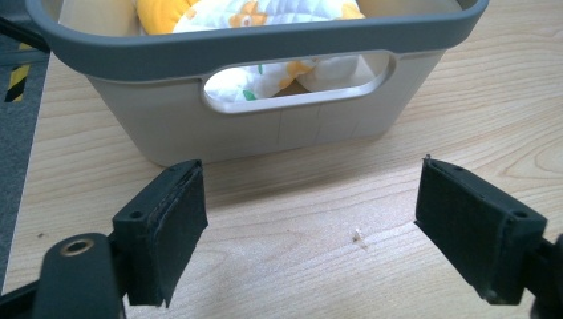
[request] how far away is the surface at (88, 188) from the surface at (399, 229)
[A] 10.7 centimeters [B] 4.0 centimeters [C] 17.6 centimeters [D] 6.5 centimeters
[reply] C
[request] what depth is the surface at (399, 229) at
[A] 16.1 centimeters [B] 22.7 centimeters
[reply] A
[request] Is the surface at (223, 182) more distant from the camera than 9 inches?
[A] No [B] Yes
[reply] A
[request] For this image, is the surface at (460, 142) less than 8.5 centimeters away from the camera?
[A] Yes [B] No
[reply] B
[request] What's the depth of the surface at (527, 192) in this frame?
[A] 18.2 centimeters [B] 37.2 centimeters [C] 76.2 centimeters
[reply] A
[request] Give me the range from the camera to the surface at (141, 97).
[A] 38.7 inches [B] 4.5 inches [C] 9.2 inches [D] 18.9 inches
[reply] B
